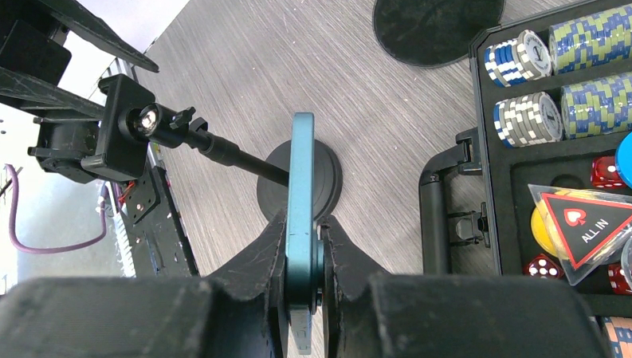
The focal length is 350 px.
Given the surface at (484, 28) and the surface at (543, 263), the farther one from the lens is the surface at (484, 28).
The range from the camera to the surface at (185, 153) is 54.4 centimeters.
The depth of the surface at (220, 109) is 52.5 centimeters.
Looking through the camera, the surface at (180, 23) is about 65.1 centimeters away.
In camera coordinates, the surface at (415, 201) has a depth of 33.9 centimeters.
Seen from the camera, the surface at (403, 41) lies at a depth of 34.0 centimeters.
